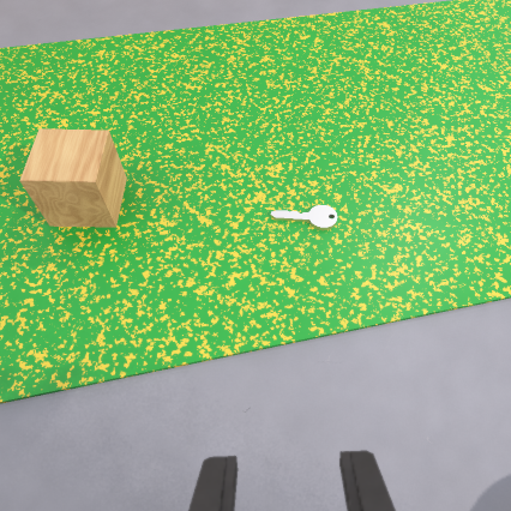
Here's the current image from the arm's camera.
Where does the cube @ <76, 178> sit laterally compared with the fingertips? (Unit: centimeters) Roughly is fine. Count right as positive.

-11

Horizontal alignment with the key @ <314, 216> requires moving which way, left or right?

right

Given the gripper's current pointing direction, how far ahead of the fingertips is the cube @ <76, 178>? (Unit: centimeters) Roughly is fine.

18

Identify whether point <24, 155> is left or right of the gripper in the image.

left

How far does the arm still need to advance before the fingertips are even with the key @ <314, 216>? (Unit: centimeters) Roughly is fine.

20

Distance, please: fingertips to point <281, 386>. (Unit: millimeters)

135

